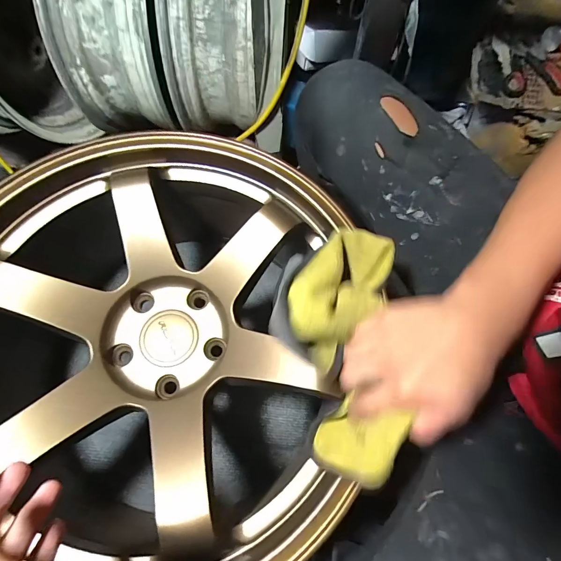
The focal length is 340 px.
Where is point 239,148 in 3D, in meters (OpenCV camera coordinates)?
(-0.052, -0.167, 0.427)

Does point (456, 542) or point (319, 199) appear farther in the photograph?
point (319, 199)

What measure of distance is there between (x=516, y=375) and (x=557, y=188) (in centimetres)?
19.3

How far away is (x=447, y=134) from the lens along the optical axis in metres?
0.39

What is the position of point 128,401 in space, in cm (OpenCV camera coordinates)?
(-16.0, 12.7, 35.4)

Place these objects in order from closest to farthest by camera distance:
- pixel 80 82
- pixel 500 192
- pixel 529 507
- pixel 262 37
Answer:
1. pixel 529 507
2. pixel 500 192
3. pixel 262 37
4. pixel 80 82

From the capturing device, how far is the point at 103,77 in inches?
24.70

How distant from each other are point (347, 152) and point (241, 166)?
0.442 ft

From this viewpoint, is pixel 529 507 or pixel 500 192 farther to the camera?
pixel 500 192

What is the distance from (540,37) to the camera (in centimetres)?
68.4

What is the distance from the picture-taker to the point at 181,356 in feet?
1.30

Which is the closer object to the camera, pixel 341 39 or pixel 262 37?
pixel 262 37

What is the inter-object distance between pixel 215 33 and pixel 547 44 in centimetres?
63.1

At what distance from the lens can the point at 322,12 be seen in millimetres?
673

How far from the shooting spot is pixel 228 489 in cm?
51.8

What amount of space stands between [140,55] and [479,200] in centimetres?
58.5

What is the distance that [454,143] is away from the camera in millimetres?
390

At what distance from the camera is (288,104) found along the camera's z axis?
28.89 inches

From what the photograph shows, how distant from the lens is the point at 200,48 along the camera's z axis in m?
0.58

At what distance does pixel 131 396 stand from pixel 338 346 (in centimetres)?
22.7

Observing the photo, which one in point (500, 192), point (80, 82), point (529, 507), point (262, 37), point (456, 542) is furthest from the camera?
point (80, 82)

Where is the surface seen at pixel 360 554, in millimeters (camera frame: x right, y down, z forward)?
(68, 232, 285)

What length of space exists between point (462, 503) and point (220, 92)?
702 mm
